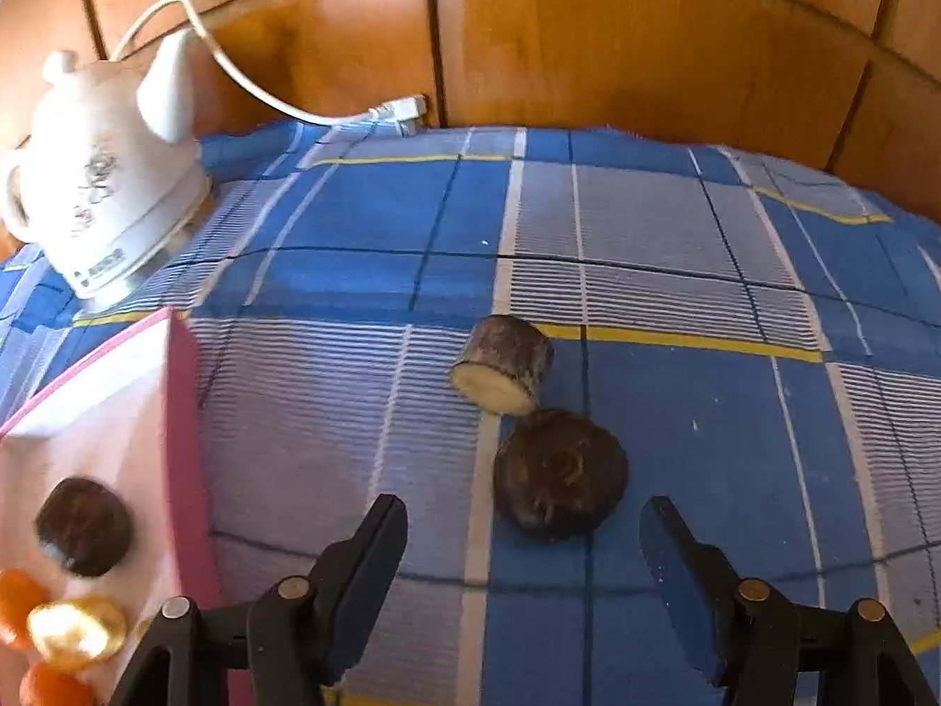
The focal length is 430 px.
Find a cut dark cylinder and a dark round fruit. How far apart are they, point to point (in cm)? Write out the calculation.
Cut dark cylinder: pixel (503, 362), depth ≈ 14.2 cm
Dark round fruit: pixel (558, 469), depth ≈ 13.1 cm
Offset across the image ≈ 3.8 cm
Depth offset = 14.2 − 13.1 = 1.1 cm
Total distance = √(offset across the image² + depth offset²) = √(3.8² + 1.1²) = 4.0 cm
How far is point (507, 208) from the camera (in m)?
0.239
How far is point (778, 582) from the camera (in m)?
0.130
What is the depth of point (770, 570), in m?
0.133
